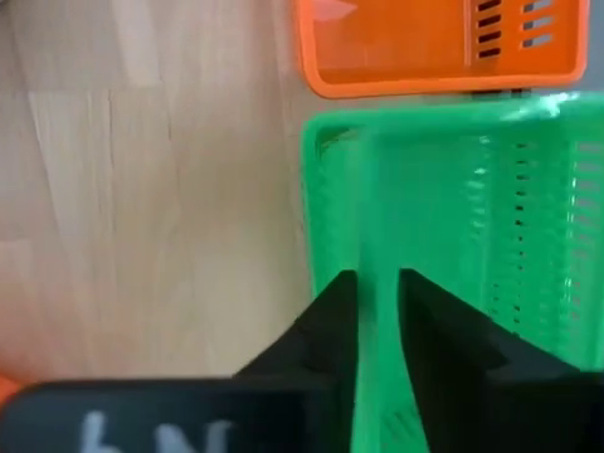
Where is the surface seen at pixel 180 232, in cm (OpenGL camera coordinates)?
(-5.1, -0.2, -17.8)

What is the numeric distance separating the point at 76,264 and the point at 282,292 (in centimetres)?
8.6

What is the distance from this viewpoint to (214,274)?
18.5 cm

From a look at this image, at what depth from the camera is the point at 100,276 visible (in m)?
0.174

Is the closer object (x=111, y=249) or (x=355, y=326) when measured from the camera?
(x=355, y=326)

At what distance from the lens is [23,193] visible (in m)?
0.162

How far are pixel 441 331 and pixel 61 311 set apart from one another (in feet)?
0.520

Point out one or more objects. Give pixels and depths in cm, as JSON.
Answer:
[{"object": "green basket", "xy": [476, 227], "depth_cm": 18.2}]

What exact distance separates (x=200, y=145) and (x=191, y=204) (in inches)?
0.99

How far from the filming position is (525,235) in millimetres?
176

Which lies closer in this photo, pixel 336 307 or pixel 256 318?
pixel 336 307

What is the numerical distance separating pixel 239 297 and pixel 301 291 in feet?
0.095

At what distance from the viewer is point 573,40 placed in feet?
0.538

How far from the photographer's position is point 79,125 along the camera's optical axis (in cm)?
16.2

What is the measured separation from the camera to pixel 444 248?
17.8cm

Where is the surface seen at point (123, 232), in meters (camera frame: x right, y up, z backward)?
(-0.072, -0.002, -0.173)

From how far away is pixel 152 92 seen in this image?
0.166m
